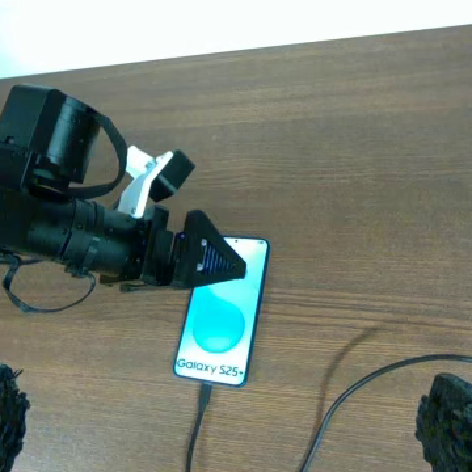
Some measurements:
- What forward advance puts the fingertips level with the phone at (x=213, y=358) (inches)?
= 10.4
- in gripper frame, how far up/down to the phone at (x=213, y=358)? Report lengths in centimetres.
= down by 21.7
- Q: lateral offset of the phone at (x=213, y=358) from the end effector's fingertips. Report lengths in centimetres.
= left by 1.4
